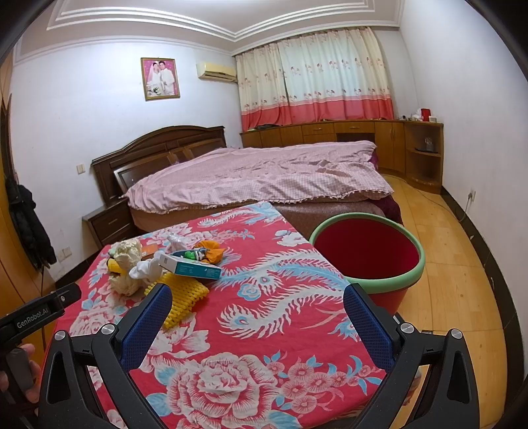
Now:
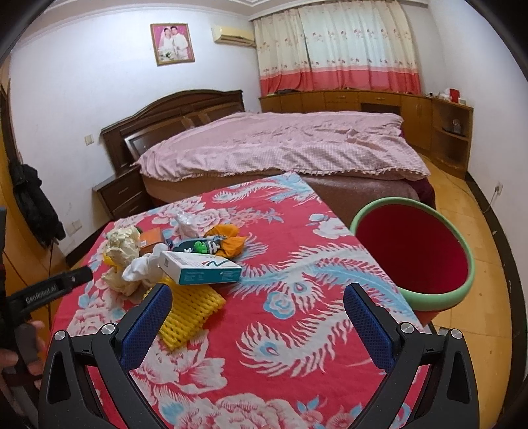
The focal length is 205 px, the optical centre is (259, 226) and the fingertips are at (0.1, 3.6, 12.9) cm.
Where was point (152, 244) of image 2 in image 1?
[152, 253]
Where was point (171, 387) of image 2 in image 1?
[165, 356]
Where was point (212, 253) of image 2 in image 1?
[198, 260]
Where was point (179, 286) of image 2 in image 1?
[175, 277]
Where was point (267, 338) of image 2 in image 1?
[240, 313]
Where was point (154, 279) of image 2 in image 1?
[154, 278]
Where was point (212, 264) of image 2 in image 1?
[199, 263]
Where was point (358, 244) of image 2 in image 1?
[312, 248]
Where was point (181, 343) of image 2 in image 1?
[175, 323]
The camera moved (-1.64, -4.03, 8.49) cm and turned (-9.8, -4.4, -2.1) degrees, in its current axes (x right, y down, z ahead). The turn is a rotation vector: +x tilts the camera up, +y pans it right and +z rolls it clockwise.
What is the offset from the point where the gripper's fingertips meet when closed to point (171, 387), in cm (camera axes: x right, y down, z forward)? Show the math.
Match in image 1: (165, 356)
Lens distortion: too large to triangulate
Depth by eye ≈ 13.8 cm
Right of the camera ≈ -8.7 cm
Down from the camera ≈ 15.8 cm
Offset = (right, down, depth) - fingertips = (-8.7, 15.8, 13.8) - (0.1, 3.6, 12.9) = (-8.8, 12.2, 0.9) cm
Would closing now pinch that exact spot? no
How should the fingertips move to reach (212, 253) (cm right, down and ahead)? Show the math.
Match in image 1: (198, 260)
Lens distortion: small
Without the rotation = (198, 260) rotated by (9.8, 4.4, 2.1) degrees = (215, 222)
Parallax in y = 222 - 253 = -31 px
Pixels from centre = 222 - 226 = -4 px
Depth = (focal length × move down - pixels from centre × move ahead) / parallax = (205 × (-4.03) - (-4) × 8.49) / (-31) = (-826.15 - (-33.96)) / (-31) = -792.19 / (-31) = 25.6 cm
Right of the camera ≈ -6.1 cm
Down from the camera ≈ 3.6 cm
Offset = (right, down, depth) - fingertips = (-6.1, 3.6, 25.6) - (0.1, 3.6, 12.9) = (-6.2, 0.0, 12.7) cm
Would closing now pinch that exact spot? no
